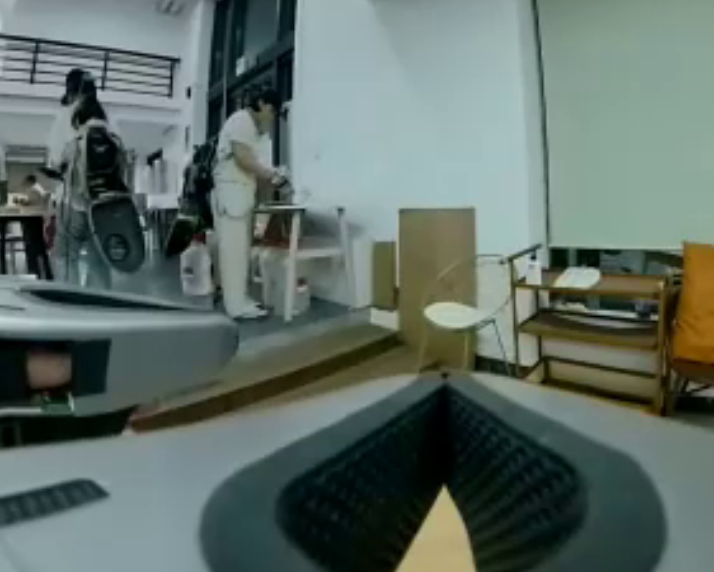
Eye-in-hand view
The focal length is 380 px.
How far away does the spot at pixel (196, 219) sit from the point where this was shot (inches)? 101.7in.
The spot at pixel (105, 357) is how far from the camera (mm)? 130mm.
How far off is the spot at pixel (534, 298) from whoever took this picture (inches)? 73.5in.
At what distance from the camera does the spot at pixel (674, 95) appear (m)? 1.252m.
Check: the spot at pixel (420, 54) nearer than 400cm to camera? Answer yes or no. Yes.
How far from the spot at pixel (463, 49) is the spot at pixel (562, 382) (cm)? 196.8cm.
